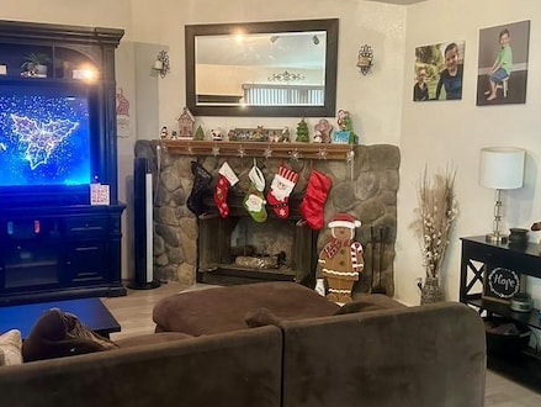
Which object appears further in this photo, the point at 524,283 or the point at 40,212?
the point at 40,212

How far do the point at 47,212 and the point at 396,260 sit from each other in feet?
9.38

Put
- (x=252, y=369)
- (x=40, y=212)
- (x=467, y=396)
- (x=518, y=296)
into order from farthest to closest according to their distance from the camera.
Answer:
(x=40, y=212), (x=518, y=296), (x=467, y=396), (x=252, y=369)

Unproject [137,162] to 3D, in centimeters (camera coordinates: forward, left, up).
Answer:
(502, 114, 35)

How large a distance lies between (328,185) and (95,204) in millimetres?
1911

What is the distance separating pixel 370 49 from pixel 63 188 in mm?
2735

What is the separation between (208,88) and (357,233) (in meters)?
1.83

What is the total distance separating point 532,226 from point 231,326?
1896 mm

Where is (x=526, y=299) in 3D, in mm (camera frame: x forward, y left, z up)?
(3496, -1530, -570)

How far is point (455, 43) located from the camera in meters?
4.21

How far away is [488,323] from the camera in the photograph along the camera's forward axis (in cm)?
367

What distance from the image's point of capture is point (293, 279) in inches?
200

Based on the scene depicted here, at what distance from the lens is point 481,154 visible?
12.0 feet

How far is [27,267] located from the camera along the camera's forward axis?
181 inches

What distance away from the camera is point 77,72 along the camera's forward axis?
4.69 m

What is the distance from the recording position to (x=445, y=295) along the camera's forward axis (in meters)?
4.43

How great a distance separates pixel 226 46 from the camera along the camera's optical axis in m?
5.12

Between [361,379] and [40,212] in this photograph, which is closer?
[361,379]

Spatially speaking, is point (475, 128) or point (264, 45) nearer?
point (475, 128)

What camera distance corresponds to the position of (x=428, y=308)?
2242mm

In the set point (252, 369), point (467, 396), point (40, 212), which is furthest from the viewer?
point (40, 212)

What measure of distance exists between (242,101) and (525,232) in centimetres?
265

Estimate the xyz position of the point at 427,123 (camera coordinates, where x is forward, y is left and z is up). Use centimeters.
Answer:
(455, -121, 62)
